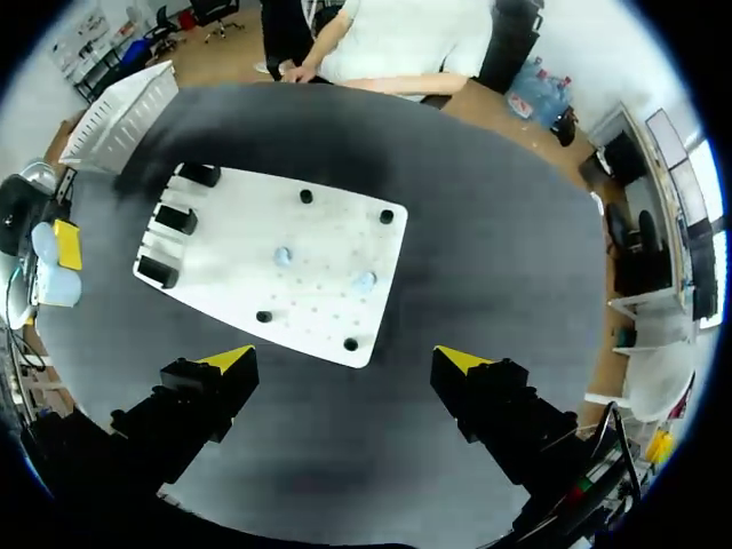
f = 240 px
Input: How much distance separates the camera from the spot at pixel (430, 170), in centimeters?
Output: 25.1 centimeters
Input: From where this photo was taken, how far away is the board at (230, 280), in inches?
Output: 8.4 inches
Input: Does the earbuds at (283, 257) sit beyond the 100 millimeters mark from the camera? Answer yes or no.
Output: yes
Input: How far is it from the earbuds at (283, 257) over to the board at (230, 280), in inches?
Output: 2.4 inches
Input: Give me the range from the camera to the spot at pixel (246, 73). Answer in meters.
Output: 1.277 meters
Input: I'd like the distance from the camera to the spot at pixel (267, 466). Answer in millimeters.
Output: 180 millimeters
